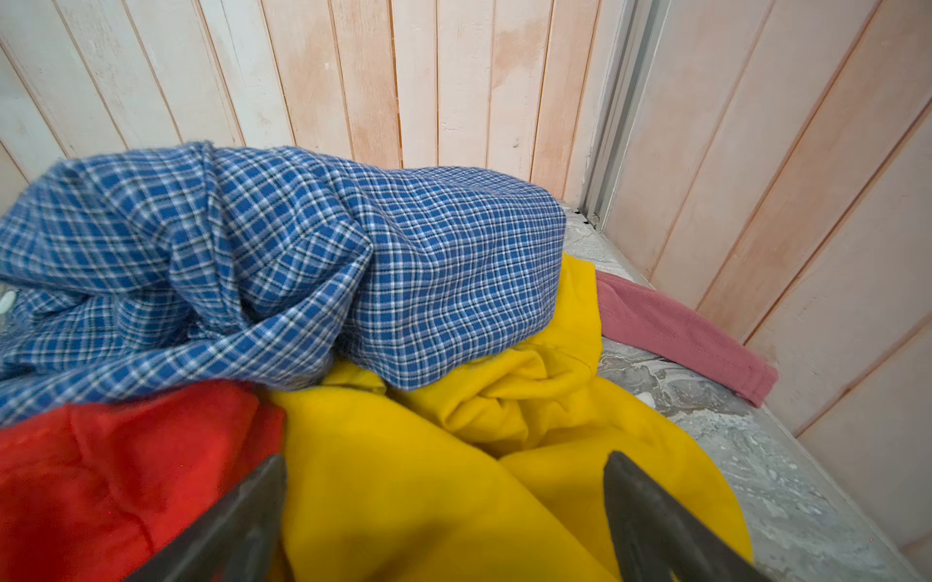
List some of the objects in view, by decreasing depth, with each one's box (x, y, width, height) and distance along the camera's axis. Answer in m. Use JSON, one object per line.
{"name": "red cloth", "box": [596, 271, 182, 135], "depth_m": 0.266}
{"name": "blue plaid shirt", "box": [0, 143, 565, 283], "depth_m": 0.115}
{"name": "yellow cloth", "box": [270, 257, 482, 325], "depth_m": 0.113}
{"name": "red cloth", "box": [0, 381, 284, 200], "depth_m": 0.079}

